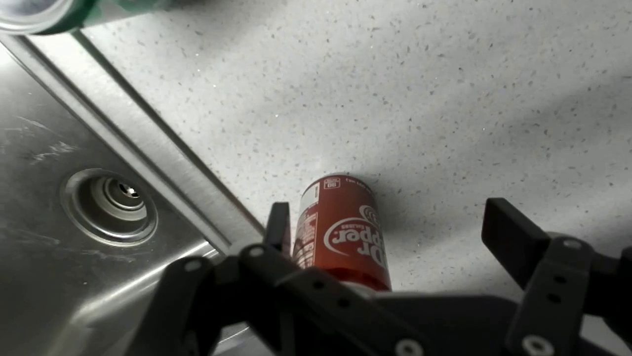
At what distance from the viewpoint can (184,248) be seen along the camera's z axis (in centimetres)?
45.4

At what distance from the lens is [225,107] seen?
0.237 m

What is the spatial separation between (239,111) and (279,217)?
11.9 cm

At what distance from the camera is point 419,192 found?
0.266 metres

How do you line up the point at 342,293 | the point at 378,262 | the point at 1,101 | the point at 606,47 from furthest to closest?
the point at 1,101, the point at 606,47, the point at 378,262, the point at 342,293

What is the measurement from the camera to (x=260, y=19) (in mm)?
210

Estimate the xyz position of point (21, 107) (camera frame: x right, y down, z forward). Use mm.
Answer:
(-314, -70, 380)

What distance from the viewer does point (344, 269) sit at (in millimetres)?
177

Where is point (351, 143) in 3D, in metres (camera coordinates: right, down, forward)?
(0.022, -0.021, 0.248)

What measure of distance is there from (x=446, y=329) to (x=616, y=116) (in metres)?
0.233

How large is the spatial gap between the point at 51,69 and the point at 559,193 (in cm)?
35.6

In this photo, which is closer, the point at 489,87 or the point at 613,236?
the point at 489,87

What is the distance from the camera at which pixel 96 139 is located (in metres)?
0.399

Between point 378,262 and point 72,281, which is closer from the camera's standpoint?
point 378,262

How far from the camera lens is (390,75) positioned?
8.83 inches

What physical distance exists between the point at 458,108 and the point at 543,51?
0.056m

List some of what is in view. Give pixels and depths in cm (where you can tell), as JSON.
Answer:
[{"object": "green can", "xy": [79, 15]}, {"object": "red can", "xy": [341, 228], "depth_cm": 20.3}]

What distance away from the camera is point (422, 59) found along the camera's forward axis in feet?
0.717
